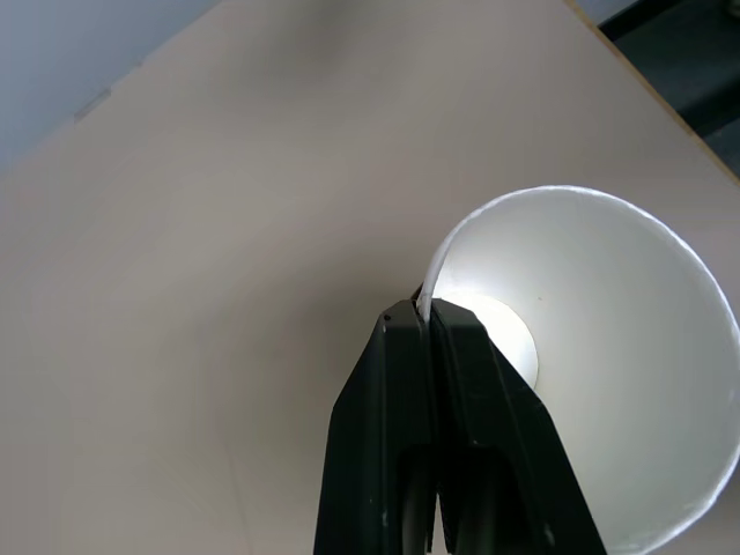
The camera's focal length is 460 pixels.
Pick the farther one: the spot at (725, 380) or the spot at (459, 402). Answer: The spot at (725, 380)
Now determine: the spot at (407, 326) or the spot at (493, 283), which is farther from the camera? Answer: The spot at (493, 283)
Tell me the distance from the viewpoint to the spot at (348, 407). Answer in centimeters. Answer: 6 centimetres
